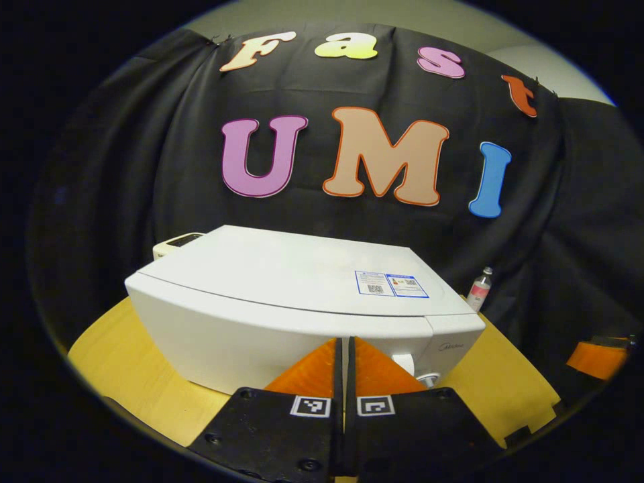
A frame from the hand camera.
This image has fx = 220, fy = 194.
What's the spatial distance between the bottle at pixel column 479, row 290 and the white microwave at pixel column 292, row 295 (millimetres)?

554 mm

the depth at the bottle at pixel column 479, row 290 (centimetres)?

47.0 cm

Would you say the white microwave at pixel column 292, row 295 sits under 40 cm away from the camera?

yes

